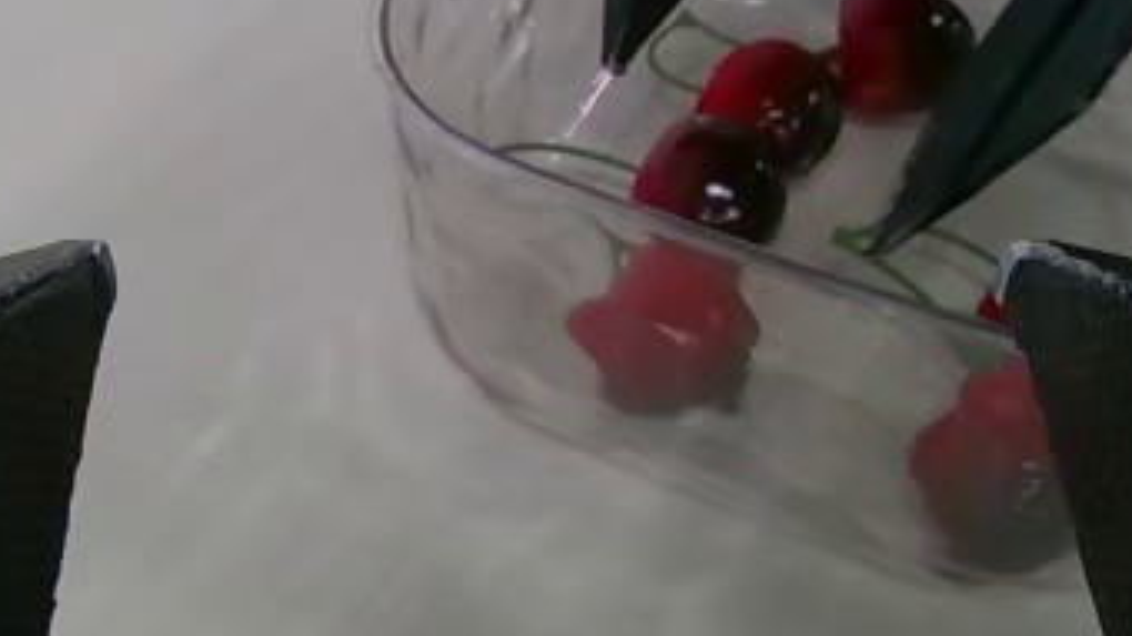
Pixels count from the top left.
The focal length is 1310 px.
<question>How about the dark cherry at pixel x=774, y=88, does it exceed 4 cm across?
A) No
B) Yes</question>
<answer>A</answer>
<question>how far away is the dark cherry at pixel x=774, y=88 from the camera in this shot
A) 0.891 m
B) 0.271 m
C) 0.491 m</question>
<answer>B</answer>
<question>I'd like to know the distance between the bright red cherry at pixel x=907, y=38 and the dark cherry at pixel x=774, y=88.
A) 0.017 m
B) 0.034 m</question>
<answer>B</answer>
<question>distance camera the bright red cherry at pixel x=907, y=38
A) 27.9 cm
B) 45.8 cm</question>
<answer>A</answer>
